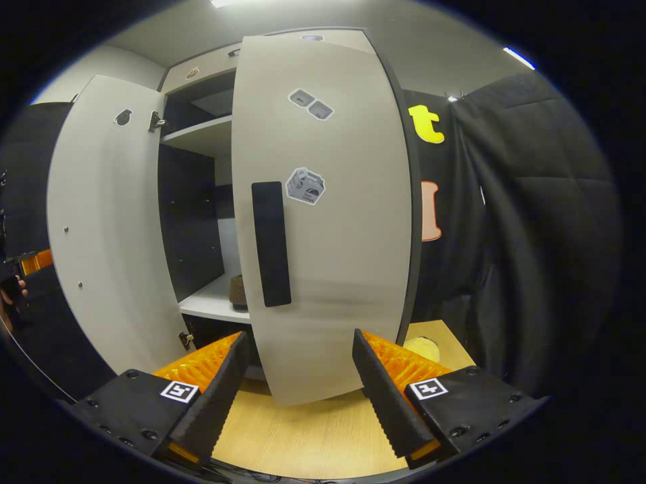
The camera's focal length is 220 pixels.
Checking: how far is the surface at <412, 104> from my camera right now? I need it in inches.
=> 33.1 inches.
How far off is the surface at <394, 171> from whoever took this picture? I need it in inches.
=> 11.5 inches.
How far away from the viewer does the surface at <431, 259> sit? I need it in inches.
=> 36.6 inches.
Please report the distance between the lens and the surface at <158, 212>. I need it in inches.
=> 14.1 inches.
